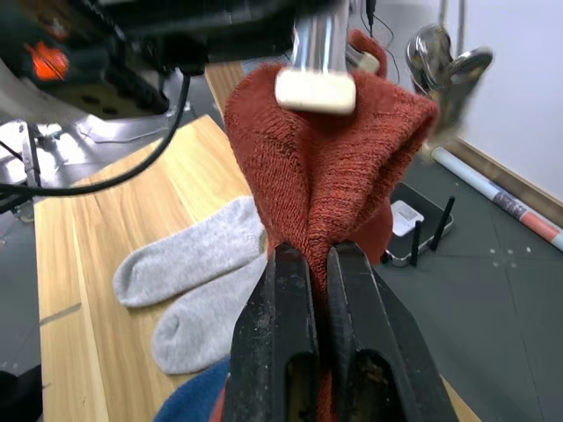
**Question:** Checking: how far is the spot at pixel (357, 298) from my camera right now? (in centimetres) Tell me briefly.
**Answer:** Maybe 6.6 cm.

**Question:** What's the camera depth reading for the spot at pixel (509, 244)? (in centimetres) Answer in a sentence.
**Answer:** Its depth is about 92.6 cm.

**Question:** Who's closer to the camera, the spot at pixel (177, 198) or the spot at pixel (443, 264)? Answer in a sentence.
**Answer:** I'd say the spot at pixel (177, 198).

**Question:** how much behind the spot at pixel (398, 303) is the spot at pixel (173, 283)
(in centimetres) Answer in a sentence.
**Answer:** The spot at pixel (173, 283) sits 27.4 cm further back.

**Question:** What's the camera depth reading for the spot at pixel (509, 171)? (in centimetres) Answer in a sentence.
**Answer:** I'd estimate 98.9 cm.

